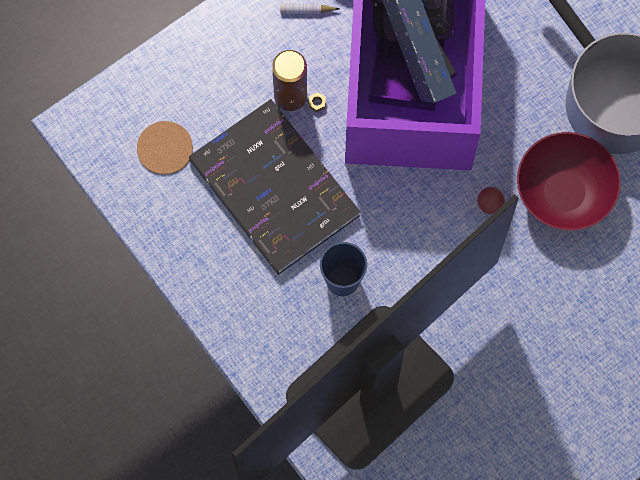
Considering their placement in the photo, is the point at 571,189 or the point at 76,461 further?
the point at 76,461

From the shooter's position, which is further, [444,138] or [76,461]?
[76,461]

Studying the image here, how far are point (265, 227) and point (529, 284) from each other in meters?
0.418

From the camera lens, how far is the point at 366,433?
288.9cm

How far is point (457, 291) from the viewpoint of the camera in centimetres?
280.9

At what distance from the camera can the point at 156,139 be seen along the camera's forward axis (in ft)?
9.936

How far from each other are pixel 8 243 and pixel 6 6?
19.88 inches

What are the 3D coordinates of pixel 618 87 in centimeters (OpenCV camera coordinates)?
(47.6, -24.3, 305.5)

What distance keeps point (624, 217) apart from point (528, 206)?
6.28 inches

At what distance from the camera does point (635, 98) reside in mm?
3050

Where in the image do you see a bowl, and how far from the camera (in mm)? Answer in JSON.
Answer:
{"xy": [568, 181], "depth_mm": 3010}

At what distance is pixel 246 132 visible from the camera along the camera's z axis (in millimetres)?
3013

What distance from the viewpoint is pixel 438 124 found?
286.0 cm

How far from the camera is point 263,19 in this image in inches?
121.72

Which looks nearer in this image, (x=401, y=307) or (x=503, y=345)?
(x=401, y=307)

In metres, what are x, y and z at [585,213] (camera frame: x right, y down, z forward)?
(0.414, -0.041, 2.988)

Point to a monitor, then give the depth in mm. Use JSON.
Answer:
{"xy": [368, 370], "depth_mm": 2668}

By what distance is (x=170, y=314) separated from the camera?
3.726m

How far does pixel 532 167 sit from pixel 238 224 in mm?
468
